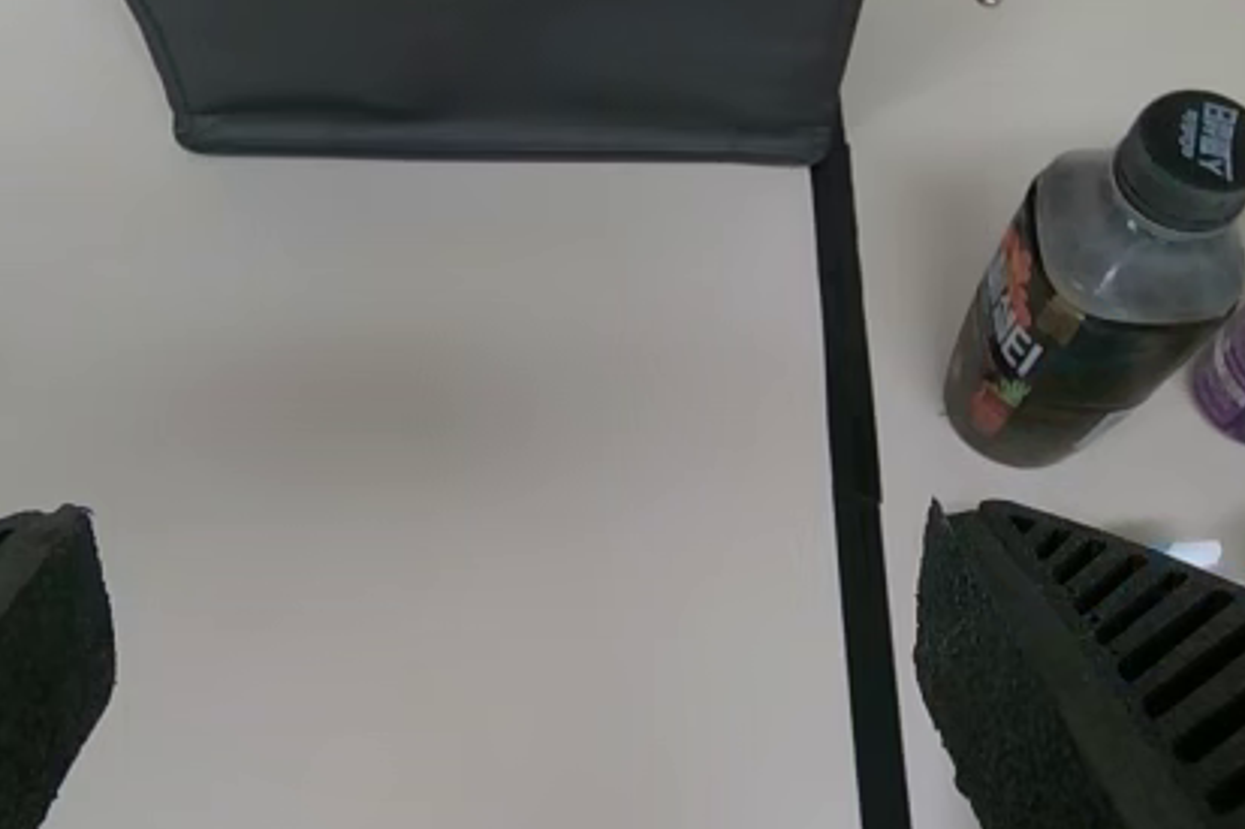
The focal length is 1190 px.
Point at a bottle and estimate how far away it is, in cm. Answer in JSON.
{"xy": [1116, 269], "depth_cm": 37.1}
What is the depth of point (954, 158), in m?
0.55
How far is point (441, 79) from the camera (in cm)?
50.8
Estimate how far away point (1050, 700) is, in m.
0.08
